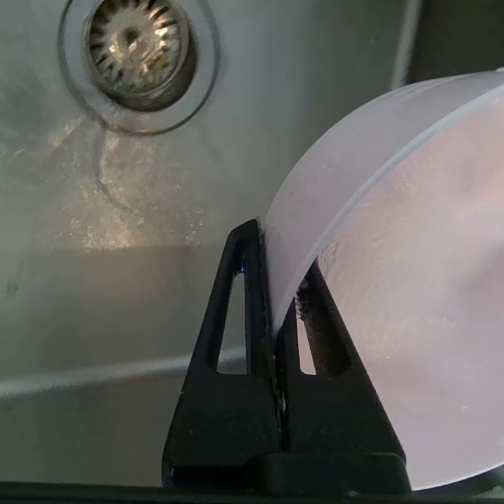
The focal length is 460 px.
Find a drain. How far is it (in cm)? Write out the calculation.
Location: (139, 44)
Edge pixels: (61, 66), (216, 66)
Span in pixels = 216 − 61 = 155 px
Real span ≈ 11.8 cm
Distance = focal length × real span ÷ span in pixels = 460 × 11.8 ÷ 155 = 35.0 cm
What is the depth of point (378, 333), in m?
0.185
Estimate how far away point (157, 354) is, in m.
0.419
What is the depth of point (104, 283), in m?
0.389
